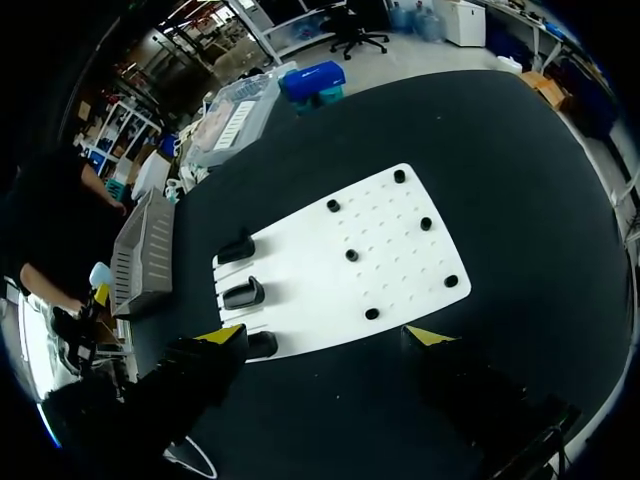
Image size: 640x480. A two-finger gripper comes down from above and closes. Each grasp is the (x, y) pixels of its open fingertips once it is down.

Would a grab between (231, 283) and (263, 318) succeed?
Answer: Yes

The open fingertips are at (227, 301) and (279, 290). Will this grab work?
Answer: Yes

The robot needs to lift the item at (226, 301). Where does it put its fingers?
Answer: [[247, 277], [254, 315]]

